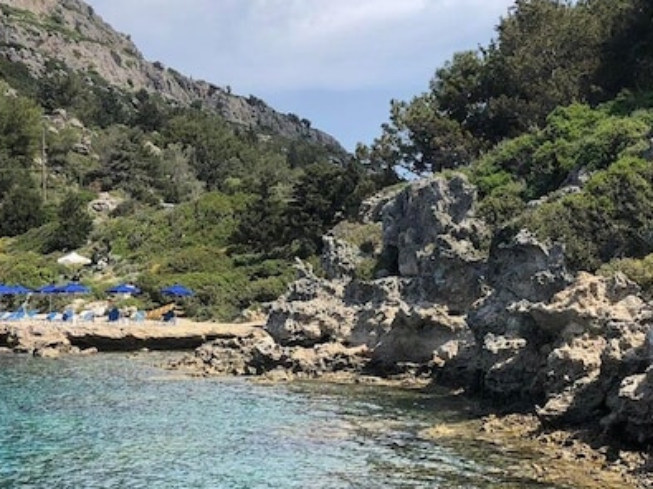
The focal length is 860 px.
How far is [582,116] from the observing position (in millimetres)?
45985

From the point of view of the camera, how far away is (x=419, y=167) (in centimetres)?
6229

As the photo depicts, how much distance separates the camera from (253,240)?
64.5 m

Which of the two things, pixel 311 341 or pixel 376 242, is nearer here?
pixel 311 341

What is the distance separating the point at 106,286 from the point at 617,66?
3649 centimetres

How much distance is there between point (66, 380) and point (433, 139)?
108 ft

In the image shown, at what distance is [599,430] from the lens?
63.4ft

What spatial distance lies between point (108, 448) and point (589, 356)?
1222 centimetres

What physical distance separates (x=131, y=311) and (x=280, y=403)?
2968cm

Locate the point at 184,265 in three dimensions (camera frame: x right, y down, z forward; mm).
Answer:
(-9804, 1549, 62216)

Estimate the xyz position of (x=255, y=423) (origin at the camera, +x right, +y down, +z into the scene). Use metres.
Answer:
(-1.90, 4.86, 23.41)

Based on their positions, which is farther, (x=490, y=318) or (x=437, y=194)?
(x=437, y=194)

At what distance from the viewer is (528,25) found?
185 feet

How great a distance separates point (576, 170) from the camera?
39282mm

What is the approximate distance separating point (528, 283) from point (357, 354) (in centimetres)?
921

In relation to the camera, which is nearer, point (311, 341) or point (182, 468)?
point (182, 468)

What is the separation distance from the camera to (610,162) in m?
37.8

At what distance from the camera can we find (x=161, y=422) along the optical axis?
24.0 meters

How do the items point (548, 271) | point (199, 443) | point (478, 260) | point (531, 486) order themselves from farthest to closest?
point (478, 260)
point (548, 271)
point (199, 443)
point (531, 486)

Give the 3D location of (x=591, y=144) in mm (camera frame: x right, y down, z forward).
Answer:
(12666, -4809, 40752)

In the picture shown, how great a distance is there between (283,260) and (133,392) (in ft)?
104

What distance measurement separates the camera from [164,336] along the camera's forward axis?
46282 millimetres

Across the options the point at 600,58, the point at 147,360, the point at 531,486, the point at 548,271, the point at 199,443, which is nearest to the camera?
the point at 531,486
